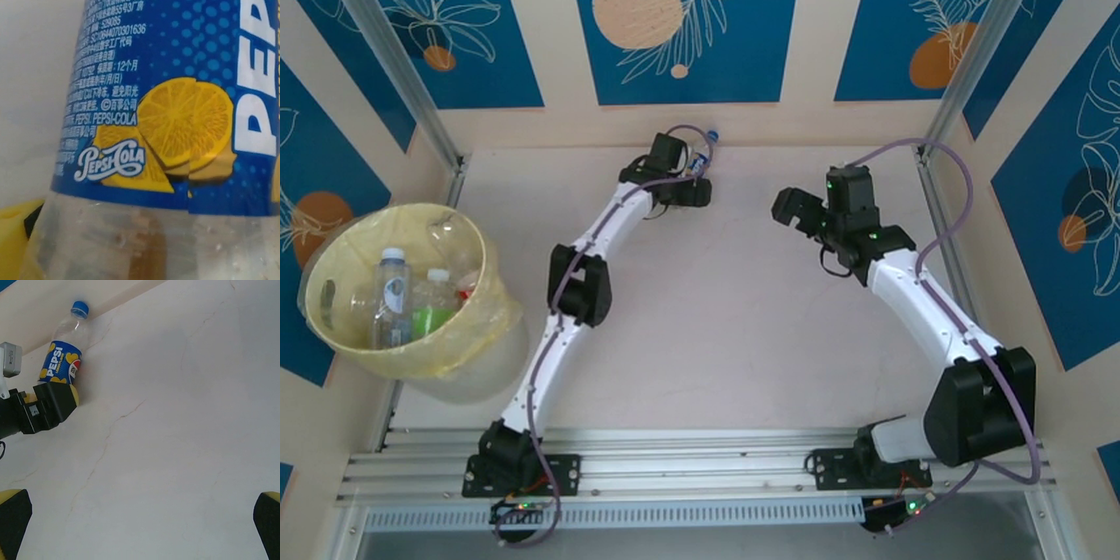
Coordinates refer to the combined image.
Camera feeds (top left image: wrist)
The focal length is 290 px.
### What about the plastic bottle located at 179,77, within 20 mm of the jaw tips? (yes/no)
No.

